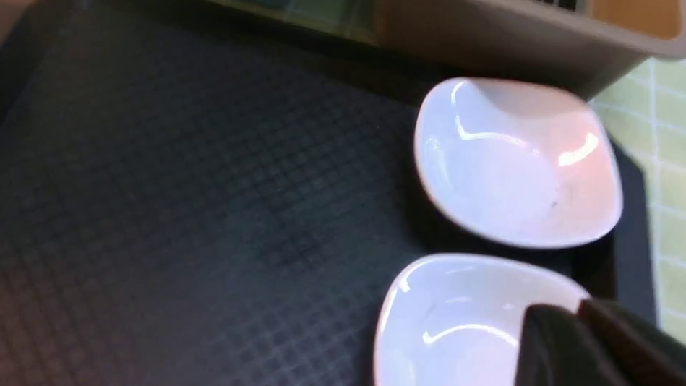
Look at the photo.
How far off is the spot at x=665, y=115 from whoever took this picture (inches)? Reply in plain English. The spot at x=665, y=115 sits 19 in from the camera.
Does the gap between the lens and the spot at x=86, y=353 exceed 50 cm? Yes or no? No
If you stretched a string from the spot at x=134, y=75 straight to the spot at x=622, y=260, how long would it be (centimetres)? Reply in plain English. The estimated distance from the spot at x=622, y=260 to the spot at x=134, y=75 is 32 cm.
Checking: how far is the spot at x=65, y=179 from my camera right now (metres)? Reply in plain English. Relative to the camera, the spot at x=65, y=179 sits at a depth of 0.38 m.
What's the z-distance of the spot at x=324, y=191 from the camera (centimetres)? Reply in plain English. The spot at x=324, y=191 is at a depth of 41 cm.
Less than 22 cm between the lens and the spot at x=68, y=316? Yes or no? No
